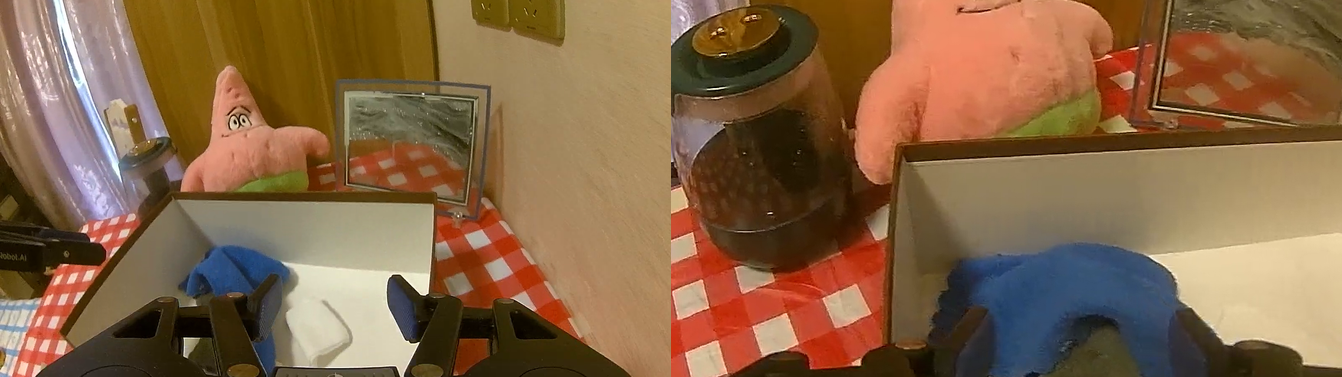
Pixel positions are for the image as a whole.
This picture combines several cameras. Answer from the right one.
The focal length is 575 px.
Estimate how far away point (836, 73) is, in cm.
43.4
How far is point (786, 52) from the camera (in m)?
0.30
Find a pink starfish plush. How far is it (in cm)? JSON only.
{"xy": [976, 40], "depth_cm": 36.0}
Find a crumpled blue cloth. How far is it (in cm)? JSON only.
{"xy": [1068, 293], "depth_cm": 30.6}
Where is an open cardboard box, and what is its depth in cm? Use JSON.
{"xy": [1146, 147], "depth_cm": 33.7}
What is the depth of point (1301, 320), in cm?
38.5
